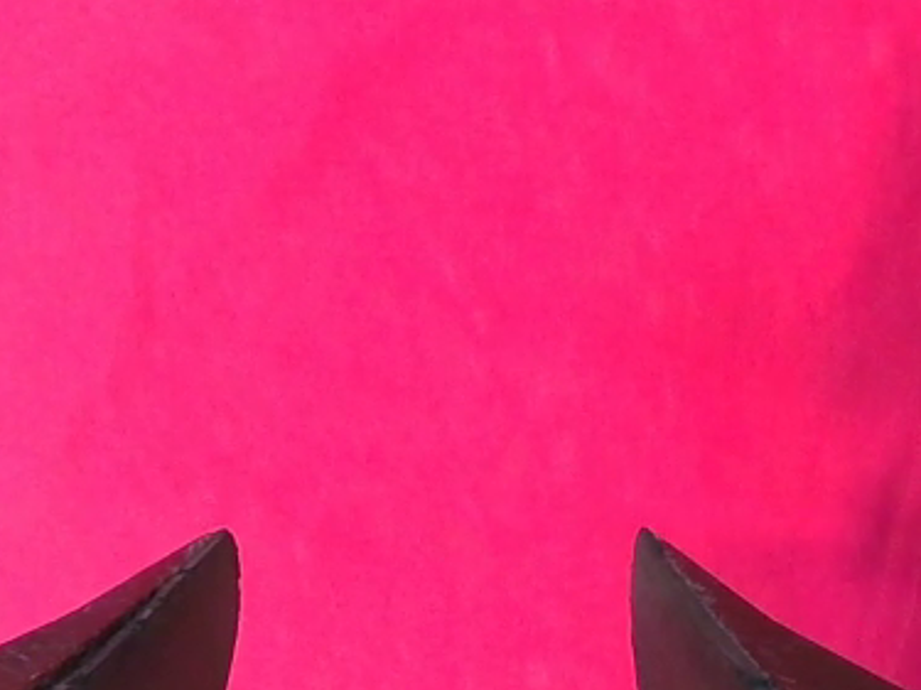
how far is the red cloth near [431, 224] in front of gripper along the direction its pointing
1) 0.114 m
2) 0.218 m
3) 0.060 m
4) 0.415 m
1) 0.114 m
